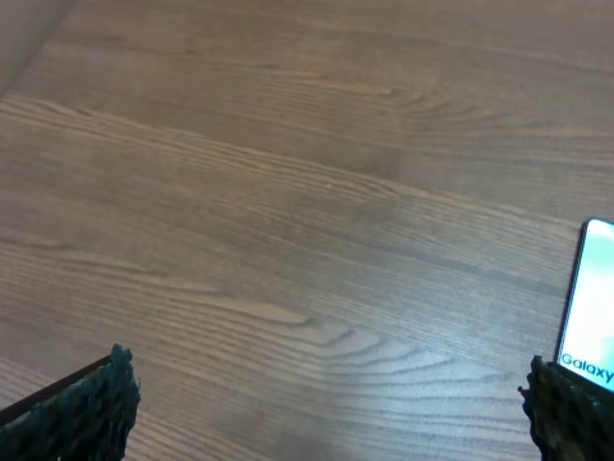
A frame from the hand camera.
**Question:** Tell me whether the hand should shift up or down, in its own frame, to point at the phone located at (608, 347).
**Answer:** down

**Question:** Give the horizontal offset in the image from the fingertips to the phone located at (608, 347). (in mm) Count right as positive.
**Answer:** +236

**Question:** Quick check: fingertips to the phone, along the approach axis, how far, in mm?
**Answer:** 205

